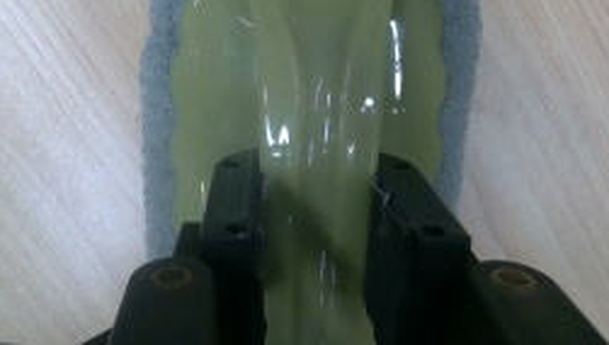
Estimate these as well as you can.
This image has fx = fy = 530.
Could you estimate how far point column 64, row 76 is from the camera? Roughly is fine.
17 cm
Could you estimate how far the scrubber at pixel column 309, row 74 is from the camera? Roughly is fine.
9 cm
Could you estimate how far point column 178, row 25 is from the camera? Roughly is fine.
10 cm
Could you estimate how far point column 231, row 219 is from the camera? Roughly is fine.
8 cm
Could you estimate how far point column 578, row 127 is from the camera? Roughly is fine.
20 cm
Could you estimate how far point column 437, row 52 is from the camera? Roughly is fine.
12 cm
